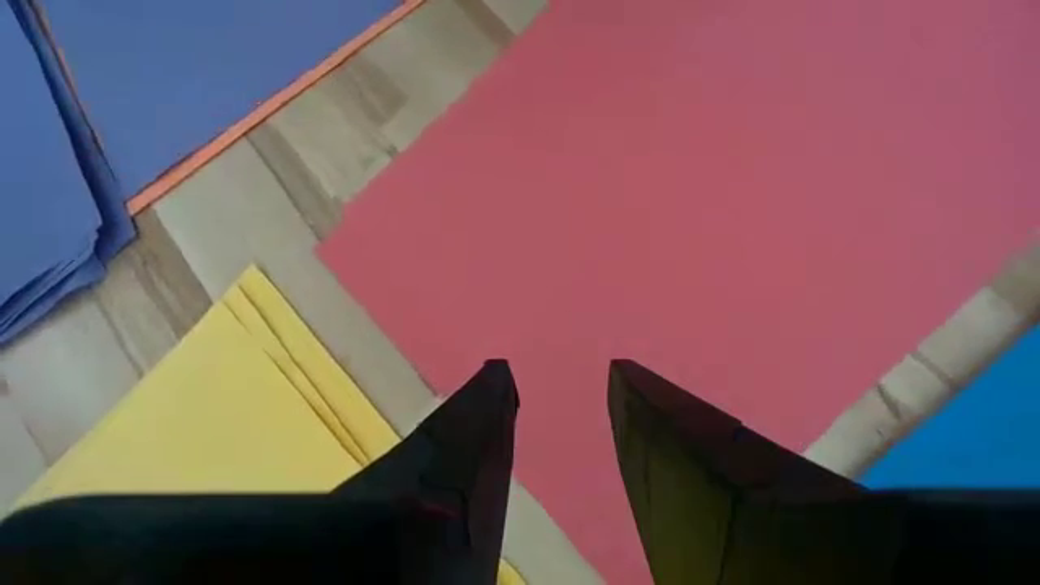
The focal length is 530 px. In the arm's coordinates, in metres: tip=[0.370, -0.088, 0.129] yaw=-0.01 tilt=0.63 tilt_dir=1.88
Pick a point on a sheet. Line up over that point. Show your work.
Sheet: at (717, 197)
Spot straight below the gripper: (609, 405)
Offset right in the picture ≈ 0.054 m
Offset up in the picture ≈ 0.094 m
Picture right, in the arm's axes = (cos(yaw), sin(yaw)) = (cos(-0.01), sin(-0.01)) = (1.000, -0.010)
Picture up, in the arm's axes = (-sin(yaw), cos(yaw)) = (0.010, 1.000)
Move = offset right × picture right + offset up × picture up = 0.054 × (1.000, -0.010) + 0.094 × (0.010, 1.000) = (0.055, 0.093) m
New position = tip + move = (0.370, -0.088) + (0.055, 0.093) = (0.425, 0.005) m
Length of the move = √(0.055² + 0.093²) = 0.108 m
Lined up before moving (within 0.02 m)? 0.108 ≥ 0.02, so no
